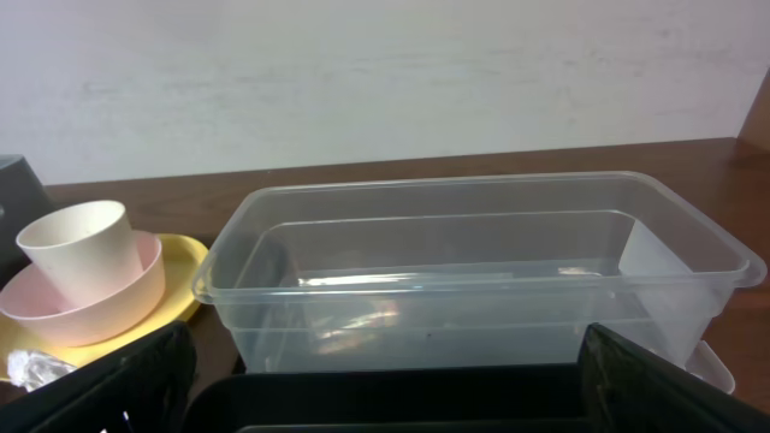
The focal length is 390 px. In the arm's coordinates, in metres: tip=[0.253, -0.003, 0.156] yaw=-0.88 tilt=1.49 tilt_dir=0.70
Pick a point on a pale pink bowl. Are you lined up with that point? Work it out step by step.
Pale pink bowl: pixel (73, 326)
Where the gripper would land if lowered straight down: below the picture
Error right in the picture ≈ -0.248 m
Error up in the picture ≈ 0.146 m
Picture right, in the arm's axes = (cos(yaw), sin(yaw)) = (cos(-0.88), sin(-0.88)) = (0.637, -0.771)
Picture up, in the arm's axes = (-sin(yaw), cos(yaw)) = (0.771, 0.637)
Move = error right · picture right + error up · picture up = -0.248 · (0.637, -0.771) + 0.146 · (0.771, 0.637) = (-0.045, 0.284) m
Target = tip + move = (0.253, -0.003) + (-0.045, 0.284) = (0.208, 0.281) m
Length of the move = √((-0.045)² + 0.284²) = 0.288 m
Lined up (within 0.02 m)? 0.288 ≥ 0.02, so no
